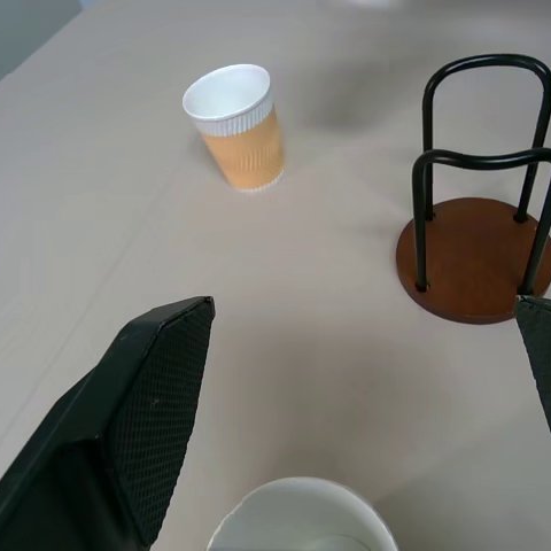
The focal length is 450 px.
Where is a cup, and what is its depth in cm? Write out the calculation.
Location: (245, 144)
Endpoints: (214, 71), (278, 178)
Span in the image = sqrt((278 - 214)**2 + (178 - 71)**2) = 125 px
True span ~ 10.3 cm
Distance = focal length * true span / span in the image = 450 * 10.3 / 125 = 37.1 cm
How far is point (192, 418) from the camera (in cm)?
8.9
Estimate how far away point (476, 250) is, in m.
0.307
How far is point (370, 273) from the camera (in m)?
0.326
